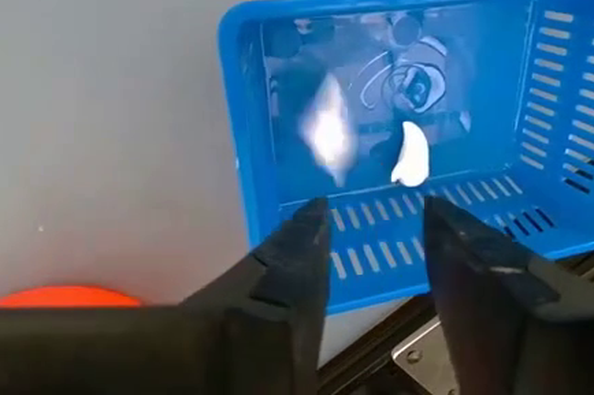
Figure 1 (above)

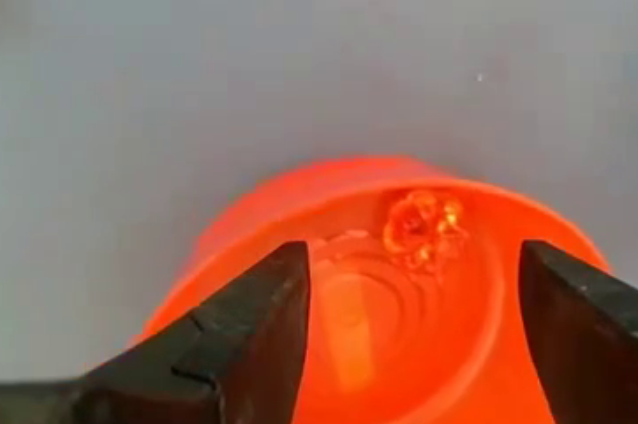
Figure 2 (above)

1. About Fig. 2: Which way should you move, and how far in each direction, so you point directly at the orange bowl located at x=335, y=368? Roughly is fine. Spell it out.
Left eighteen millimetres, then down fifty-three millimetres.
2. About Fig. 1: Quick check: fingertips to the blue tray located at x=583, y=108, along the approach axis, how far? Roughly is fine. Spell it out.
Eighty-five millimetres.
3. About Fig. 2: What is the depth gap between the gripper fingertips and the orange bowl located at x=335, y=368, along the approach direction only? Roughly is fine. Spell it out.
Thirty-six millimetres.
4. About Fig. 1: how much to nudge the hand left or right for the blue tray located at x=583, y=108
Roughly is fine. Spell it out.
Right ninety-five millimetres.
